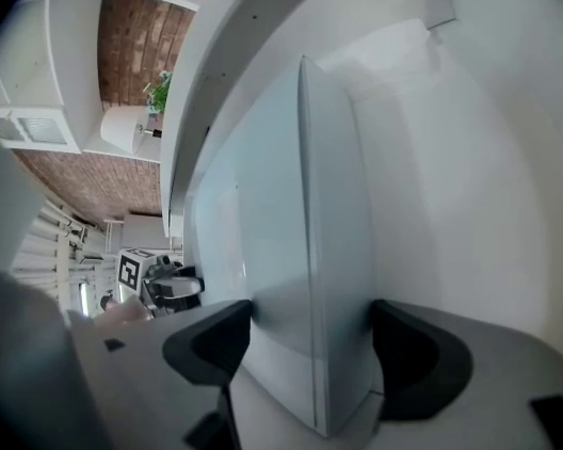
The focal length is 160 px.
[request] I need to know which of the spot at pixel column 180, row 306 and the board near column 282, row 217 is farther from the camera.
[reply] The spot at pixel column 180, row 306.
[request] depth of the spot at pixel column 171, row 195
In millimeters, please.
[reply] 294 millimeters.
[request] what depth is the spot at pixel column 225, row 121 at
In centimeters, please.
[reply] 16.6 centimeters.
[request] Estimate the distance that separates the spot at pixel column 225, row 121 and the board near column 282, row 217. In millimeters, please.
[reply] 160 millimeters.
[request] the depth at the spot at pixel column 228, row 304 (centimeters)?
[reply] 7.8 centimeters.
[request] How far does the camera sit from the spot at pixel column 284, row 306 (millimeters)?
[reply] 76 millimeters.
